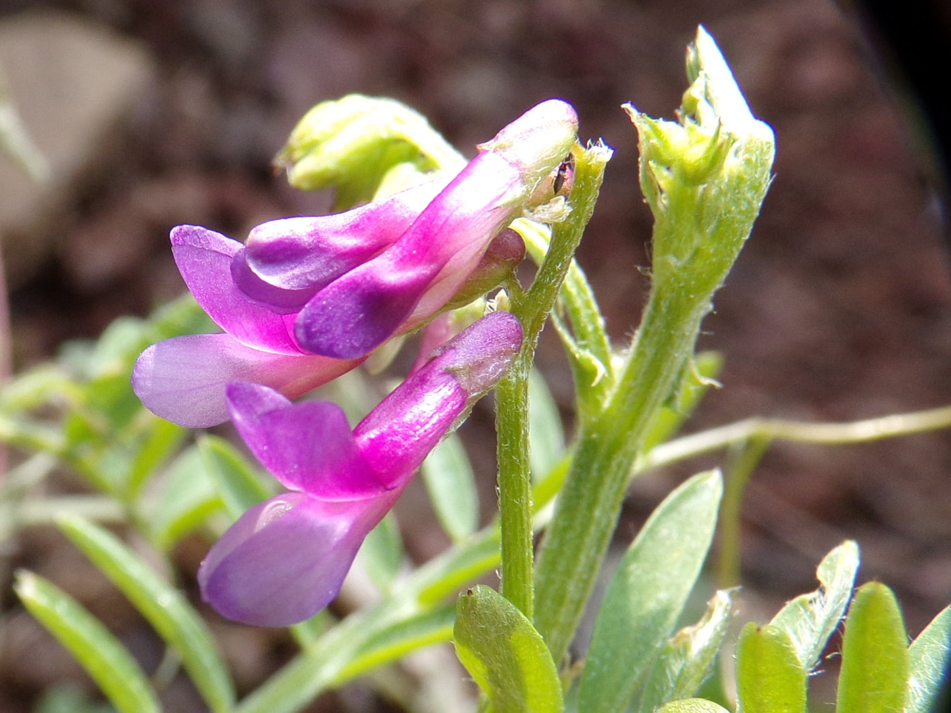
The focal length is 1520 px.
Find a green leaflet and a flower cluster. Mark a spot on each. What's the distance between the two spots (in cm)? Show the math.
Green leaflet: at (821, 604), depth: about 5.6 cm
Flower cluster: at (326, 335), depth: about 4.9 cm
Difference across the image: about 2.0 cm
Depth difference = 5.6 - 4.9 = 0.7 cm
Straight-line distance = sqrt(difference across the image^2 + depth difference^2) = sqrt(2.0^2 + 0.7^2) = 2.1 cm
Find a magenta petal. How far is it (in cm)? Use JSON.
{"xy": [212, 368], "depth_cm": 5.4}
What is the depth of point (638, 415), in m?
0.057
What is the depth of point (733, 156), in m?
0.054
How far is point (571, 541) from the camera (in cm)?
5.8
